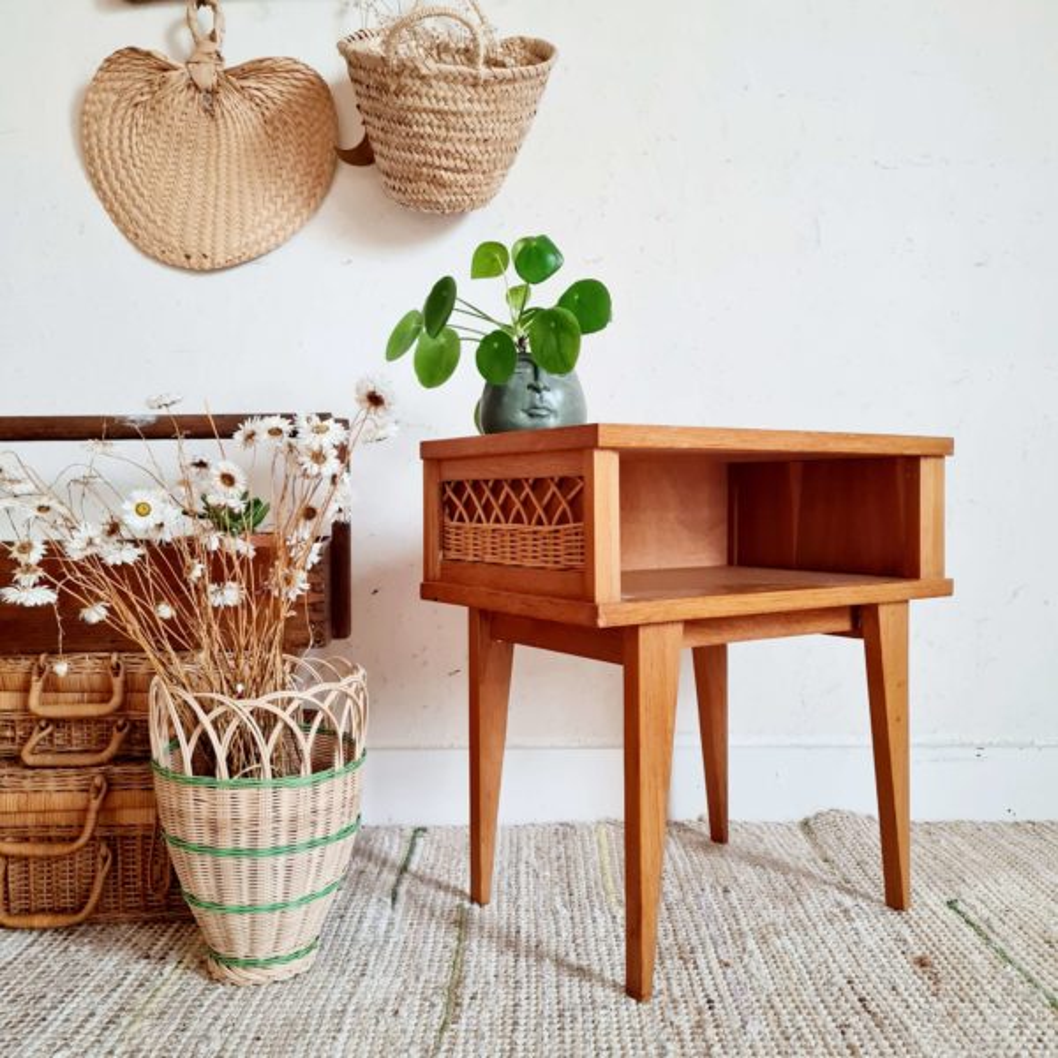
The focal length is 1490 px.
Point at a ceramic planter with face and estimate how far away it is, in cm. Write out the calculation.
Pixel: (531, 401)
Opposite edges: (478, 408), (582, 394)
Size in the image = √((582 − 478)² + (408 − 394)²) = 105 px
Actual size ≈ 10.5 cm
Distance from the camera = focal length × actual size ÷ size in the image = 1490 × 10.5 ÷ 105 = 149.0 cm
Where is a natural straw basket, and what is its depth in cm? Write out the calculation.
Pixel: (263, 812)
Opposite edges: (249, 981), (291, 660)
Size in the image = √((291 − 249)² + (981 − 660)²) = 324 px
Actual size ≈ 30.0 cm
Distance from the camera = focal length × actual size ÷ size in the image = 1490 × 30.0 ÷ 324 = 138.0 cm
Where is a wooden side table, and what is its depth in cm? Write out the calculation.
Pixel: (676, 589)
Opposite edges: (422, 595), (951, 584)
Size in the image = √((951 − 422)² + (595 − 584)²) = 529 px
Actual size ≈ 53.5 cm
Distance from the camera = focal length × actual size ÷ size in the image = 1490 × 53.5 ÷ 529 = 150.7 cm
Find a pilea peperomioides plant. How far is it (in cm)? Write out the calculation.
Pixel: (503, 334)
Opposite edges: (387, 350), (609, 291)
Size in the image = √((609 − 387)² + (350 − 291)²) = 230 px
Actual size ≈ 22.8 cm
Distance from the camera = focal length × actual size ÷ size in the image = 1490 × 22.8 ÷ 230 = 147.7 cm
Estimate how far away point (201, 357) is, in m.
1.808
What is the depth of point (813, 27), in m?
1.840
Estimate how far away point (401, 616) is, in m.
1.835
